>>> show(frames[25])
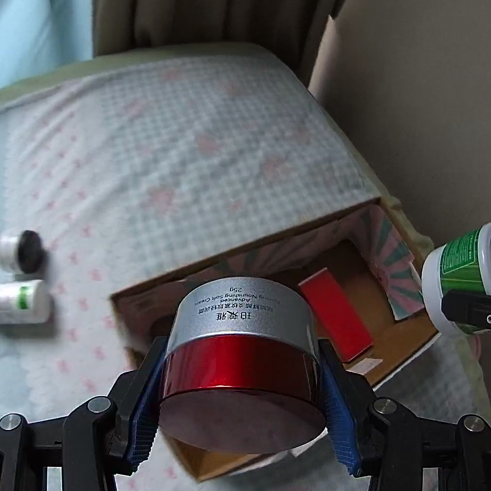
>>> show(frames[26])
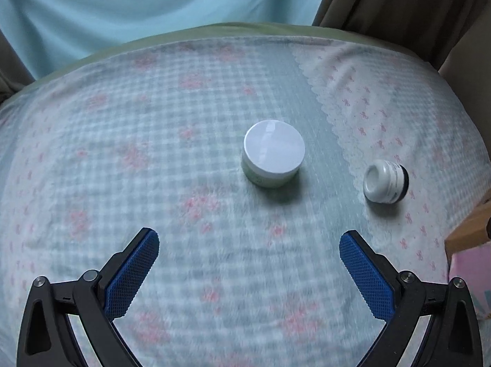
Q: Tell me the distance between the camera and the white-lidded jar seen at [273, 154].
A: 226 mm
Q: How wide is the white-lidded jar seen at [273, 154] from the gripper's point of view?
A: 65 mm
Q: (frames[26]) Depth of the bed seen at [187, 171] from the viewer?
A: 250 mm
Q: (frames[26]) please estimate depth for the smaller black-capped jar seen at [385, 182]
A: 216 mm
